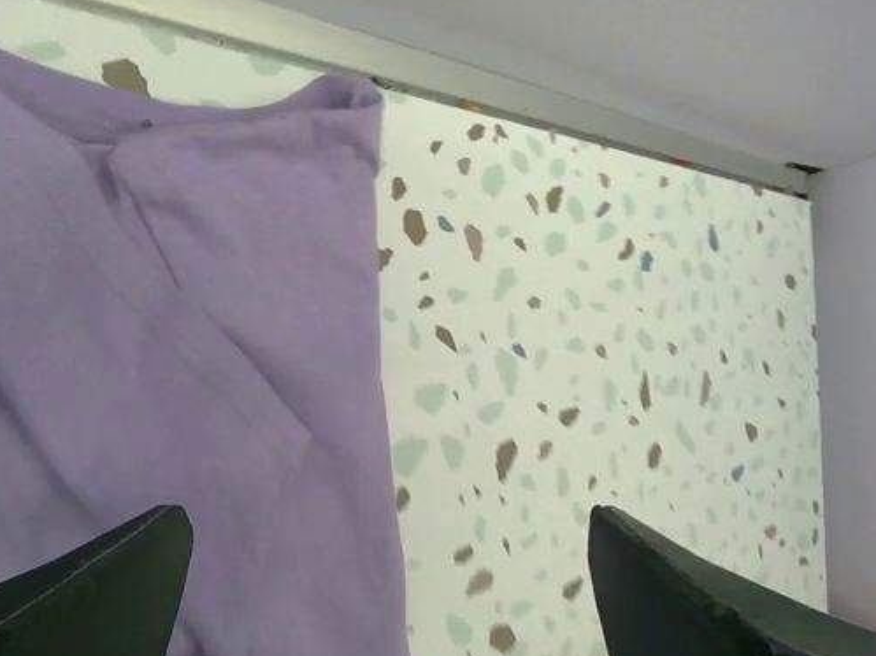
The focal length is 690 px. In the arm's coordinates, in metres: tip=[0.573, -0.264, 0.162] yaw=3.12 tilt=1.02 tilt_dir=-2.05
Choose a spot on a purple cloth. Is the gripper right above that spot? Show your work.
Purple cloth: at (114, 290)
Going straight down, the gripper lands at: (165, 475)
Offset right in the image ≈ -0.022 m
Offset up in the image ≈ 0.073 m
Image right, in the arm's axes = (cos(yaw), sin(yaw)) = (cos(3.12), sin(3.12)) = (-1.000, 0.022)
Image up, in the arm's axes = (-sin(yaw), cos(yaw)) = (-0.022, -1.000)
Move = offset right × image right + offset up × image up = -0.022 × (-1.000, 0.022) + 0.073 × (-0.022, -1.000) = (0.020, -0.073) m
Target = tip + move = (0.573, -0.264) + (0.020, -0.073) = (0.593, -0.337) m
Distance to move = √(0.020² + (-0.073)²) = 0.076 m
Lined up (within 0.02 m)? 0.076 ≥ 0.02, so no
